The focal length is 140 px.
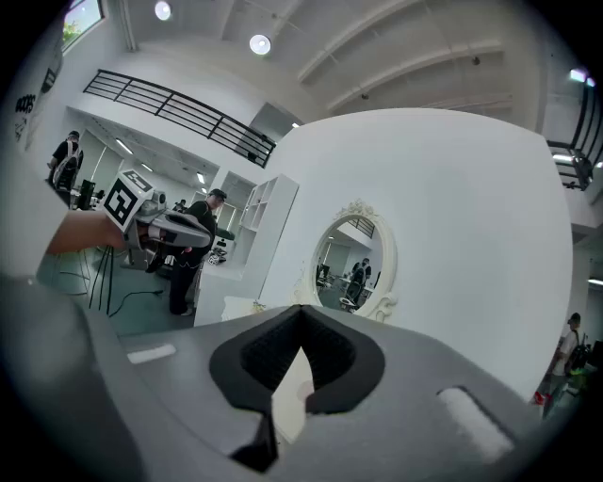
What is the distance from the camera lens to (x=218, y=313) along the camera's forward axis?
50.1 cm

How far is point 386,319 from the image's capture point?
19.9 cm

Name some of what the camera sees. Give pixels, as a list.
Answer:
- mirror (351,265)

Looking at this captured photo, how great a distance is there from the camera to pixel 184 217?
0.749 ft

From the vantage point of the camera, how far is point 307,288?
33.6 centimetres
